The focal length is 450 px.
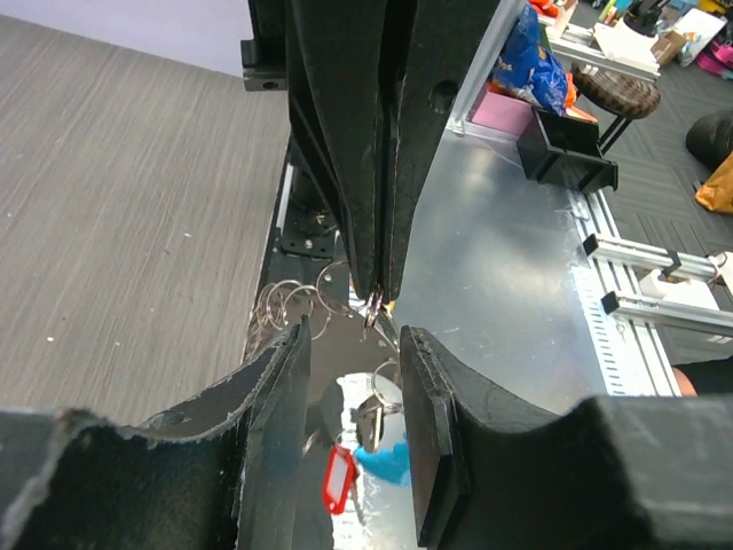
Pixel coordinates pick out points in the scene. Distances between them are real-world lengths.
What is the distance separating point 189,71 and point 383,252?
72.9cm

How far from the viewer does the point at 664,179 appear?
8.634 ft

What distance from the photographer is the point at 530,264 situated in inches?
27.12

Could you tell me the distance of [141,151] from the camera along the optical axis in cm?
61.1

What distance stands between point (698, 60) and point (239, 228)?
4857 mm

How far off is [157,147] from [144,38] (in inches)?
9.73

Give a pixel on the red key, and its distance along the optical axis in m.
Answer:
[340, 479], 0.437 m

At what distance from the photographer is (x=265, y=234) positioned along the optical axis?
0.59m

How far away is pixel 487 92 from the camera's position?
80.2cm

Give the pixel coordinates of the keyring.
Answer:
[281, 307]

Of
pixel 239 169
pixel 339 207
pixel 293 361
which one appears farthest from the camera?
pixel 239 169

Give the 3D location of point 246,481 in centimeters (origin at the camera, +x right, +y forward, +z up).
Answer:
(-1.7, 6.3, -2.9)

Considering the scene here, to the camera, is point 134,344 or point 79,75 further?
point 79,75

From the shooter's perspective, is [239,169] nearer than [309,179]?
No

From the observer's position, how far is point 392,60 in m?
0.12

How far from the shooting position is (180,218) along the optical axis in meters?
0.57

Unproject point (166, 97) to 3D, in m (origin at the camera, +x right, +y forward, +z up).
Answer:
(-0.309, 0.685, 0.276)

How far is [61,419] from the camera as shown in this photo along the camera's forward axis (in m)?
0.03

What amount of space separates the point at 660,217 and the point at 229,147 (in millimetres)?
2479
